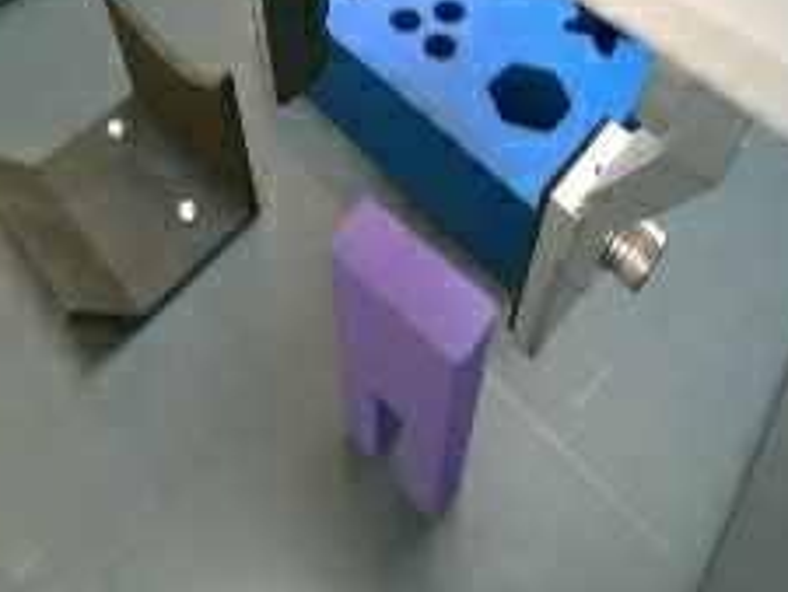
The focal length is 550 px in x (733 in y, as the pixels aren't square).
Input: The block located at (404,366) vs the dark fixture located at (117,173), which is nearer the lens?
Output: The block is closer to the camera.
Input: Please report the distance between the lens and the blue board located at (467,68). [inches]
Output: The blue board located at (467,68) sits about 11.5 in away.
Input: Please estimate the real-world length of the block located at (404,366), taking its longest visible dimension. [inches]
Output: I'd guess 4.0 in.
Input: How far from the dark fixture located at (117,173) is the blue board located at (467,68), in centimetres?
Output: Estimated: 20.7 cm.
